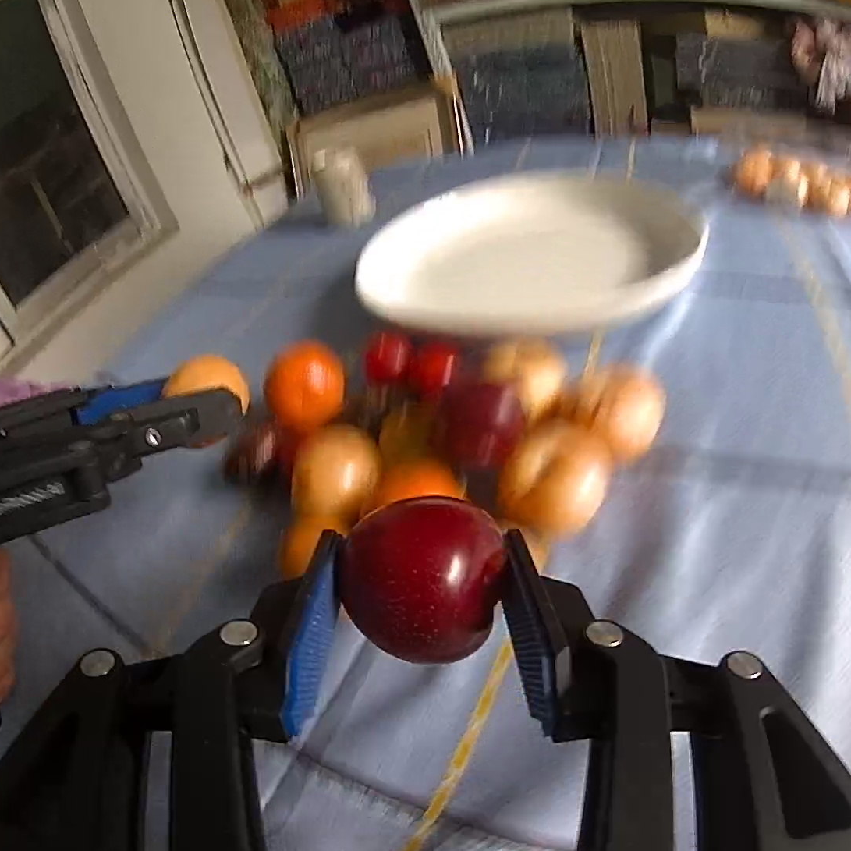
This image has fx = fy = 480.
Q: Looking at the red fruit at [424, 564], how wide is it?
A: roughly 36 mm
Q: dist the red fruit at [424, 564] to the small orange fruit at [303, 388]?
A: roughly 178 mm
